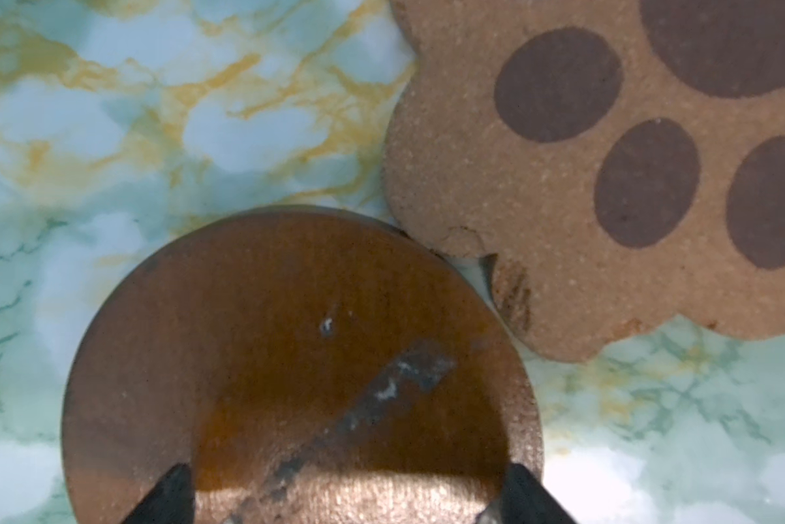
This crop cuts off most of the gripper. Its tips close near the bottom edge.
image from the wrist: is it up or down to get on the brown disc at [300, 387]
Up

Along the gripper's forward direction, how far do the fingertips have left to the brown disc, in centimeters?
Approximately 1 centimeter

